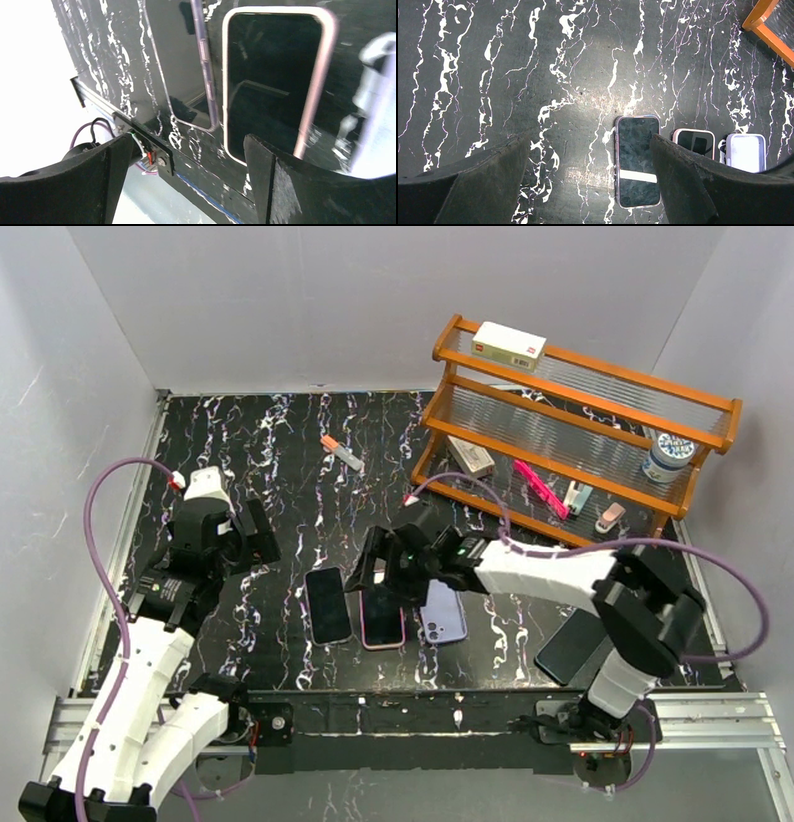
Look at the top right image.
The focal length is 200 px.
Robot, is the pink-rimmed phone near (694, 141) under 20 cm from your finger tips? no
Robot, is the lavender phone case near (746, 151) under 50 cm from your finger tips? yes
